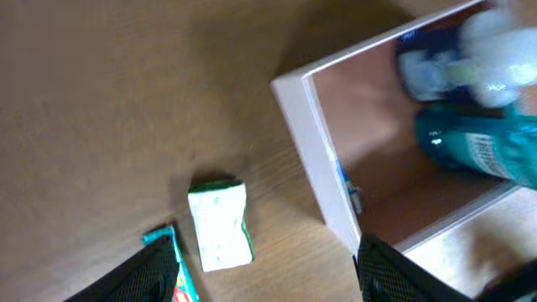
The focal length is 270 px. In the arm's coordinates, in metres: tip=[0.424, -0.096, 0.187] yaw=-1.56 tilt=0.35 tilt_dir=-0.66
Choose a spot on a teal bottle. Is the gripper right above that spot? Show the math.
Teal bottle: pixel (487, 145)
Spot straight below the gripper: (226, 149)
Offset right in the picture ≈ 0.236 m
Offset up in the picture ≈ 0.011 m
Picture right, in the arm's axes = (cos(yaw), sin(yaw)) = (cos(-1.56), sin(-1.56)) = (0.011, -1.000)
Picture up, in the arm's axes = (-sin(yaw), cos(yaw)) = (1.000, 0.011)
Move = offset right × picture right + offset up × picture up = 0.236 × (0.011, -1.000) + 0.011 × (1.000, 0.011) = (0.014, -0.236) m
Goal = tip + move = (0.424, -0.096) + (0.014, -0.236) = (0.438, -0.332) m
Length of the move = √(0.014² + (-0.236)²) = 0.236 m
Lined up (within 0.02 m)? 0.236 ≥ 0.02, so no
